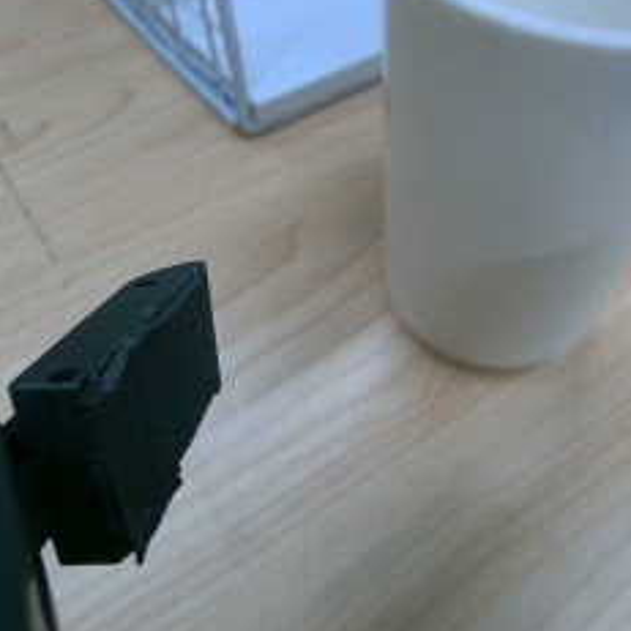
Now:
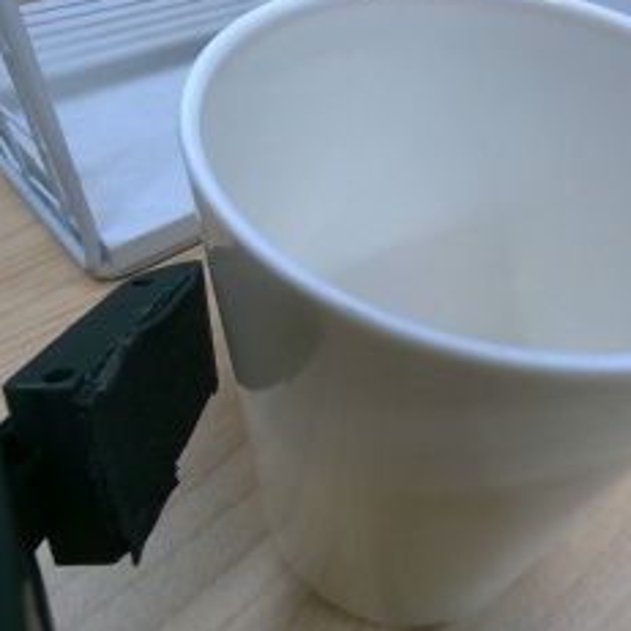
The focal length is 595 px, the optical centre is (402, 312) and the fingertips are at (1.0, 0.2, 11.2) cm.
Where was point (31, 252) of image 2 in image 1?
[191, 115]
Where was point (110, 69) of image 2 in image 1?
out of view
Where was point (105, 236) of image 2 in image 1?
[253, 95]
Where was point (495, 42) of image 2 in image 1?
out of view
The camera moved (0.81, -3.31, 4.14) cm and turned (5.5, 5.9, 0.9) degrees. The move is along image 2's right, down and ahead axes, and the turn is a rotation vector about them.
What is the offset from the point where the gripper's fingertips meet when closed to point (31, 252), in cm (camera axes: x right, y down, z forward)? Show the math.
In image 1: (191, 115)
Lens distortion: small
Without the rotation = (191, 115) rotated by (-5.5, -5.9, -0.9) degrees = (123, 174)
Disparity in x = 123 - 31 = 92 px
Pixels from centre = 123 - 402 = -279 px
Depth = (focal length * move right - pixels from centre * move ahead) / disparity = (595 * 0.81 - (-279) * 4.14) / 92 = (481.95 - (-1155.06)) / 92 = 1637.01 / 92 = 17.8 cm
Right of the camera = (x - centre x) * depth / focal length = (31 - 402) * 17.8 / 595 = -11.1 cm
Down from the camera = (y - centre y) * depth / focal length = (252 - 312) * 17.8 / 595 = -1.8 cm
From the fingertips = (right, down, depth) - fingertips = (-11.1, -1.8, 17.8) - (1.0, 0.2, 11.2) = (-12.1, -2.0, 6.6) cm
If I closed now, would that point be between the fingertips? no
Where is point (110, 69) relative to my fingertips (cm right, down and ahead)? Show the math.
In image 1: out of view, so can't triangulate
Estimated depth: about 22.5 cm
Right of the camera = (x - centre x) * depth / focal length = (110 - 402) * 22.5 / 595 = -11.0 cm
Down from the camera = (y - centre y) * depth / focal length = (69 - 312) * 22.5 / 595 = -9.2 cm
From the fingertips = (right, down, depth) - fingertips = (-11.0, -9.2, 22.5) - (1.0, 0.2, 11.2) = (-12.0, -9.4, 11.3) cm
If I closed now, would that point be between the fingertips? no
